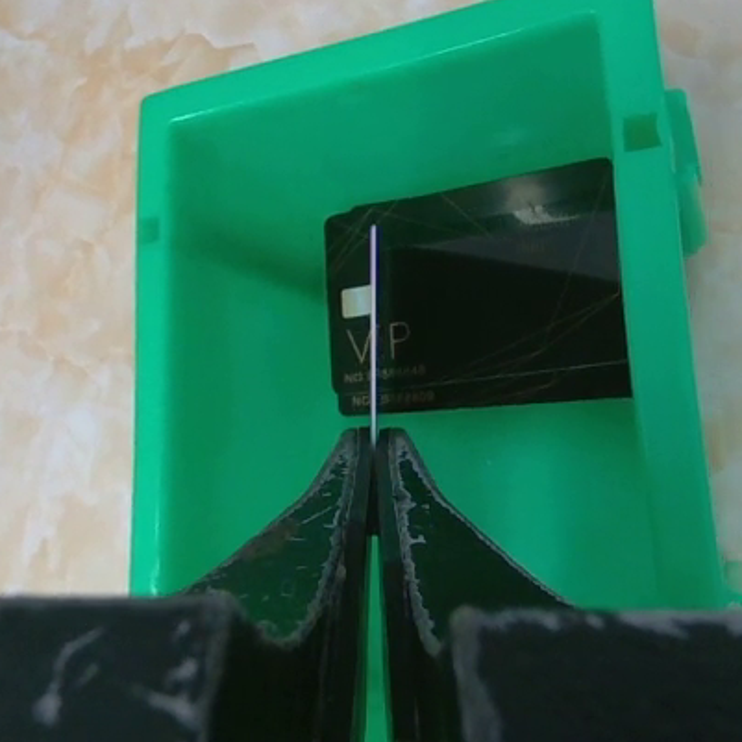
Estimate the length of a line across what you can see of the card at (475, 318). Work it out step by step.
True size ≈ 5.7 cm
Endpoints: (464, 187), (483, 405)
Size in pixels = √((483 − 464)² + (405 − 187)²) = 219 px
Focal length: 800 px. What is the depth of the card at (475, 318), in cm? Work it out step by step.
Depth = focal length × true size / size in pixels = 800 × 5.7 / 219 = 20.8 cm
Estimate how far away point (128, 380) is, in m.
0.28
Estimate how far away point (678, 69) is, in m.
0.22
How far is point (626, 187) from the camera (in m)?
0.14
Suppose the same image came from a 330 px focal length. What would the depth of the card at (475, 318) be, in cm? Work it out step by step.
Depth = focal length × true size / size in pixels = 330 × 5.7 / 219 = 8.6 cm
